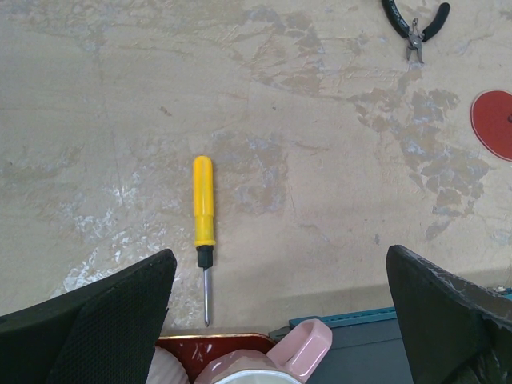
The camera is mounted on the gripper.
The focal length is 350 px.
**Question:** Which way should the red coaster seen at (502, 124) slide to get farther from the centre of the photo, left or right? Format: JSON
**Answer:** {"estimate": "right"}

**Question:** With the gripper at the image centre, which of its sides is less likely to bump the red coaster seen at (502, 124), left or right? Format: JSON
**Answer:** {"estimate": "left"}

